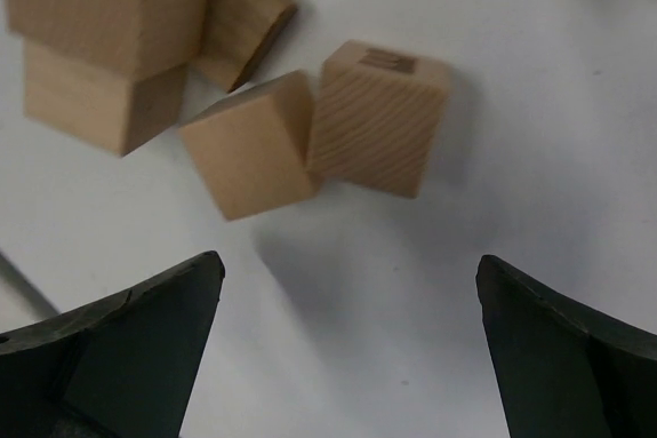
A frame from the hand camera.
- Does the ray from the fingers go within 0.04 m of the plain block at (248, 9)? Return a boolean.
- False
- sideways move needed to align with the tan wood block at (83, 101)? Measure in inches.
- 2.7 in left.
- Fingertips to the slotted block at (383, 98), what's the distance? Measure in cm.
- About 6.3 cm.
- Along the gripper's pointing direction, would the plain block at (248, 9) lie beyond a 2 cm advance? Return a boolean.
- True
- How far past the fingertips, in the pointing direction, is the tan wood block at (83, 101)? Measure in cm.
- About 1.5 cm.
